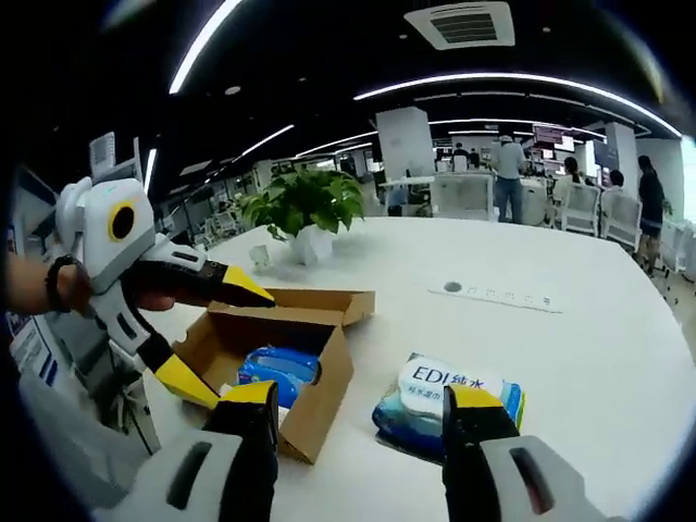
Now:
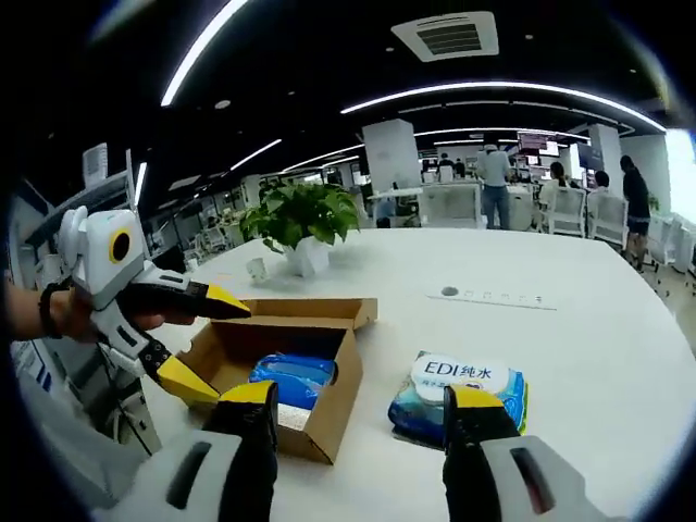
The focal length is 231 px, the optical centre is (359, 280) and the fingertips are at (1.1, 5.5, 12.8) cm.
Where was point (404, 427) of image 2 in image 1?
[387, 433]
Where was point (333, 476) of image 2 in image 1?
[314, 477]
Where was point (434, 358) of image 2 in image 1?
[425, 362]
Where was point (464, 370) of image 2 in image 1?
[455, 379]
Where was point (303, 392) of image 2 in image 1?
[288, 390]
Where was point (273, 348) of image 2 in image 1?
[265, 341]
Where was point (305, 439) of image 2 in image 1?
[281, 440]
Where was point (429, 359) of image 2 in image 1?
[419, 363]
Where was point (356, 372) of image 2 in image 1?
[344, 370]
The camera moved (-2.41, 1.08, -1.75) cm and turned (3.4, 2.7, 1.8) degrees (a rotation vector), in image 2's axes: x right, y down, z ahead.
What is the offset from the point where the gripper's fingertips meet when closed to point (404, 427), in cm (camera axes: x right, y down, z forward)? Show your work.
Match in image 1: (387, 433)
Lens distortion: noticeable, but triangulation still works here
Without the rotation = (387, 433) rotated by (-3.4, -2.7, -1.8) degrees = (382, 452)
Parallax in y = 452 - 427 = 25 px
Pixels from centre = 452 - 280 = 172 px
Depth = (focal length * move down - pixels from centre * move ahead) / parallax = (231 * 1.08 - 172 * (-1.75)) / 25 = (249.48 - (-301)) / 25 = 550.48 / 25 = 22.0 cm
Right of the camera ≈ 5.0 cm
Down from the camera ≈ 16.8 cm
Offset = (right, down, depth) - fingertips = (5.0, 16.8, 22.0) - (1.1, 5.5, 12.8) = (3.9, 11.3, 9.2) cm
If I closed now, would that point be between the fingertips? no
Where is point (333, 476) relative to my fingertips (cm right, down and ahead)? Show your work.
Match in image 1: (314, 477)
Lens distortion: too large to triangulate
Depth ≈ 18.2 cm
Right of the camera ≈ -2.9 cm
Down from the camera ≈ 21.5 cm
Offset = (right, down, depth) - fingertips = (-2.9, 21.5, 18.2) - (1.1, 5.5, 12.8) = (-4.0, 16.0, 5.4) cm
If I closed now, would that point be between the fingertips? no
